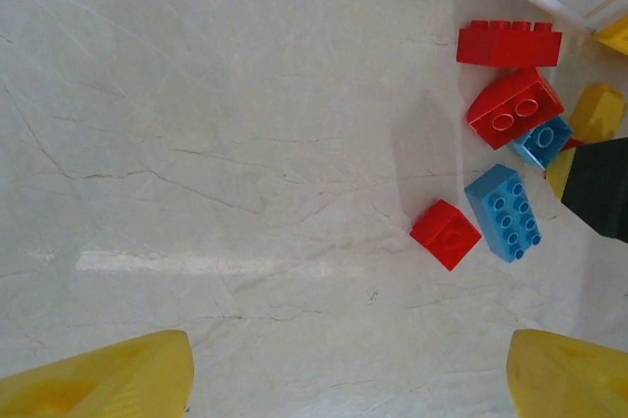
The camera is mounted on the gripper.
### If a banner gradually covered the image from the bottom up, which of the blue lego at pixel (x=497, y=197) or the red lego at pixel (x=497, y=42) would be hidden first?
the blue lego

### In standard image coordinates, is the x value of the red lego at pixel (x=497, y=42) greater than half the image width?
yes

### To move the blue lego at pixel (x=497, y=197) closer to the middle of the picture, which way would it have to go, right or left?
left

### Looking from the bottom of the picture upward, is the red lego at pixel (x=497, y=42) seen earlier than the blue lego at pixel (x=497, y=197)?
no

